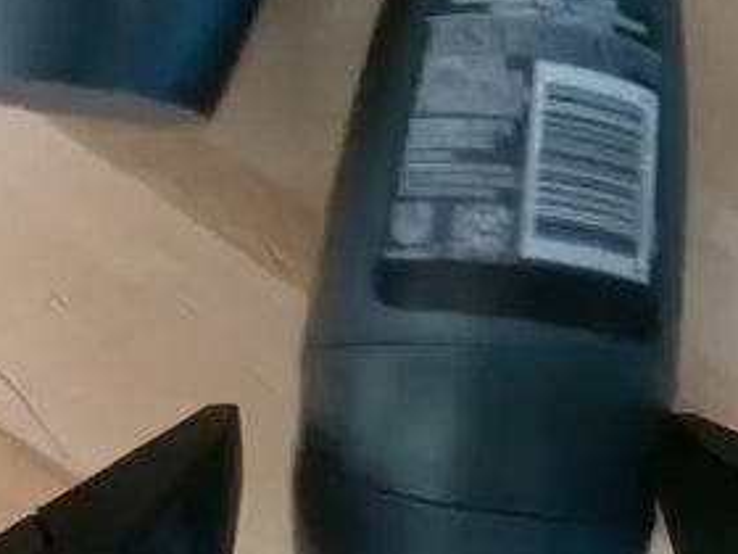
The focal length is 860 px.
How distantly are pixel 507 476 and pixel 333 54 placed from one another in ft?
0.210

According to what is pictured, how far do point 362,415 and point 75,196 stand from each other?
2.29 inches

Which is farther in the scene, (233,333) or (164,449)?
(233,333)

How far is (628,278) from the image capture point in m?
0.093

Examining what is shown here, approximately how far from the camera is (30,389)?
0.128m

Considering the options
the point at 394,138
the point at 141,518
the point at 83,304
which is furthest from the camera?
the point at 83,304

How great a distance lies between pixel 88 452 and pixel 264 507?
0.028 meters

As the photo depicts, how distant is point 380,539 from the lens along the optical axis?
3.57 inches

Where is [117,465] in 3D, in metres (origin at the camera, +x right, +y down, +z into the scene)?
(-0.026, 0.019, 0.086)

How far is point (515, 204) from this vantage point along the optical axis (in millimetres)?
91

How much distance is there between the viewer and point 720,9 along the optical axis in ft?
0.392

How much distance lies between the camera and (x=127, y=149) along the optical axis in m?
0.122

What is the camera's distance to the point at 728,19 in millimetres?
120

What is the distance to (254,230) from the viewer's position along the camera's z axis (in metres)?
0.124

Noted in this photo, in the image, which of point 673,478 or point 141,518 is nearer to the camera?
point 141,518

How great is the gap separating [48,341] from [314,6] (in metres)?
0.062

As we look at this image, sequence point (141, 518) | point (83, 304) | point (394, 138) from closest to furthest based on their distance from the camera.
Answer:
point (141, 518) < point (394, 138) < point (83, 304)

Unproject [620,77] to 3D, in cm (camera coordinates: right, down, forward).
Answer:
(2.8, -2.2, 9.5)

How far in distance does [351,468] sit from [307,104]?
0.054 m

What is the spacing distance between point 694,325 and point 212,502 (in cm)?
7.6

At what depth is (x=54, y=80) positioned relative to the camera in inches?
3.25

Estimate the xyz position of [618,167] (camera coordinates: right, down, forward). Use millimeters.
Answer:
(27, -12, 94)

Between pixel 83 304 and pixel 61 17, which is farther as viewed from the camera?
pixel 83 304
